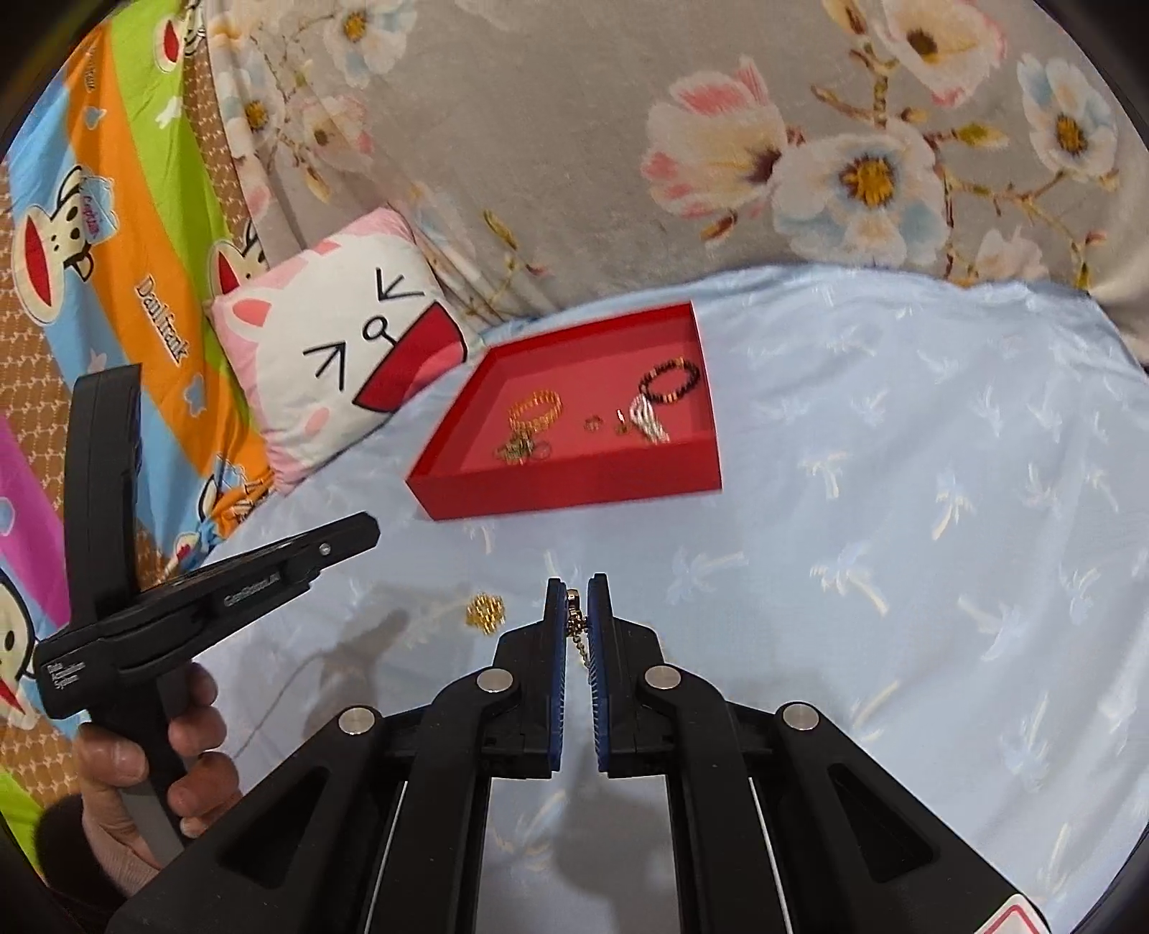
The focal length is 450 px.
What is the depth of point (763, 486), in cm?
28.7
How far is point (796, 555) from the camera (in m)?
0.238
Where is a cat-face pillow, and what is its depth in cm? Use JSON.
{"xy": [337, 335], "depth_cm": 51.1}
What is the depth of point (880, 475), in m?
0.252
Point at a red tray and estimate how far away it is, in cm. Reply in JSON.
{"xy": [596, 364], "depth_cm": 49.0}
